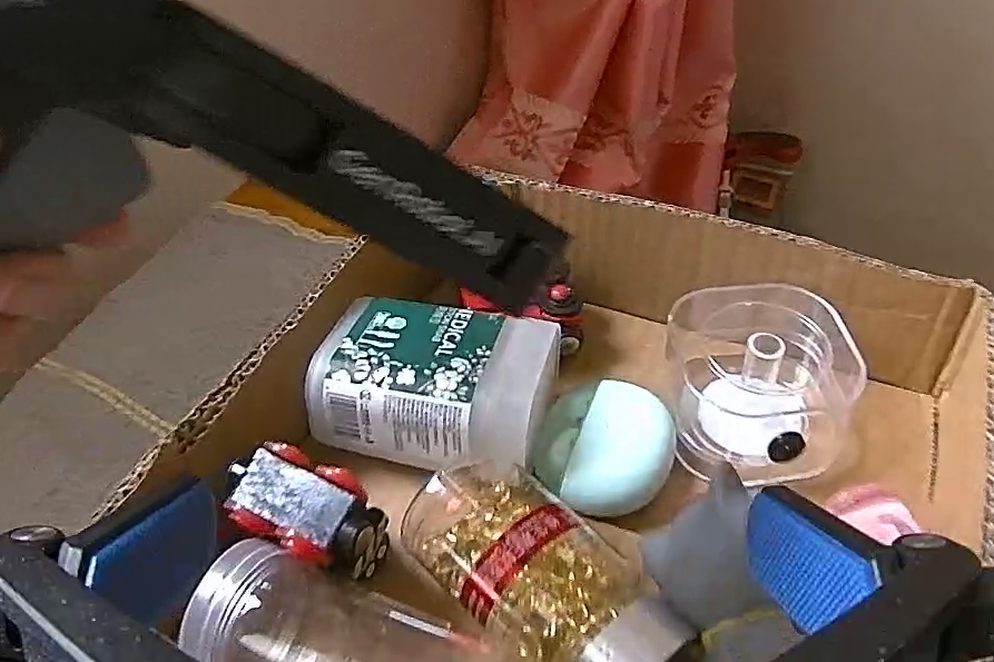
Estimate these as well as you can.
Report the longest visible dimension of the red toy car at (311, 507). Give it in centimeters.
It's 5.8 cm long.

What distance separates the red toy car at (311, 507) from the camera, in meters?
Looks like 0.247 m.

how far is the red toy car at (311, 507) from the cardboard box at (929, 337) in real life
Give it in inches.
Just about 10.2 in.

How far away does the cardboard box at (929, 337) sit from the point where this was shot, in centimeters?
About 31.7 cm.

